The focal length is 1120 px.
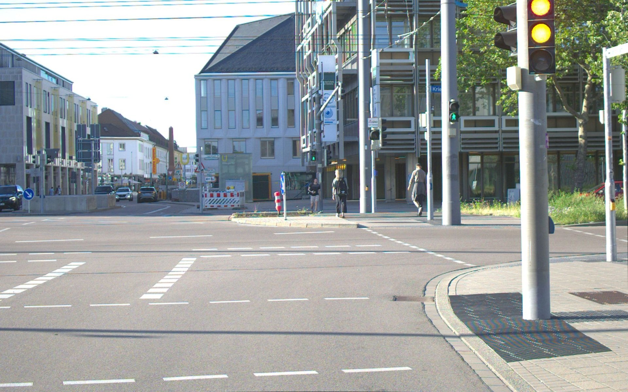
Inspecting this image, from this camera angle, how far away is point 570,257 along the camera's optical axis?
20222 millimetres

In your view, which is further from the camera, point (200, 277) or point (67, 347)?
point (200, 277)

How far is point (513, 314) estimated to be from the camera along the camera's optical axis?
11763 millimetres

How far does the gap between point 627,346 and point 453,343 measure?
5.10ft

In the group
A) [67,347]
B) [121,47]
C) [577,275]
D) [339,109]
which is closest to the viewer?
[67,347]

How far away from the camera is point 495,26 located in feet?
190

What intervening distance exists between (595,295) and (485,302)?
59.7 inches

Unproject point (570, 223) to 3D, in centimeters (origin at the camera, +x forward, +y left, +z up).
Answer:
(2942, -678, -83)

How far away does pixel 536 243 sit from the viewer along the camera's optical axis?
23.5 m

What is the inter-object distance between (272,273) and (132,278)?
2.14 m

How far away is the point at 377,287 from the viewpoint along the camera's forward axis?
14834 millimetres

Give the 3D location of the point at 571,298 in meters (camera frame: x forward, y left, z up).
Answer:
(13.66, -3.17, -1.29)

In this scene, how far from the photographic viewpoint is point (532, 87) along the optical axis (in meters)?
62.1

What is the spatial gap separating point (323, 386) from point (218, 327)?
10.5 ft

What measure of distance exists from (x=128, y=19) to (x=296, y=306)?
2552cm

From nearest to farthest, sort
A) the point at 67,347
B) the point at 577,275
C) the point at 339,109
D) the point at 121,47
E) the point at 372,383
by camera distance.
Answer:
1. the point at 372,383
2. the point at 67,347
3. the point at 577,275
4. the point at 121,47
5. the point at 339,109

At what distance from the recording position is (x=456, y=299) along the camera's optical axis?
1366cm

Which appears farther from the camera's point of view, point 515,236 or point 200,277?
point 515,236

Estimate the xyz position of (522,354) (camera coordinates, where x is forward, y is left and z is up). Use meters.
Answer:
(9.29, -1.74, -1.34)

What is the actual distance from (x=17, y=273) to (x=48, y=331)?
6.95 metres

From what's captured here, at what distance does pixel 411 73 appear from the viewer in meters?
66.7

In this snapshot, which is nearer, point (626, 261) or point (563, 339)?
point (563, 339)

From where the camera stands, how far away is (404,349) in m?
9.79
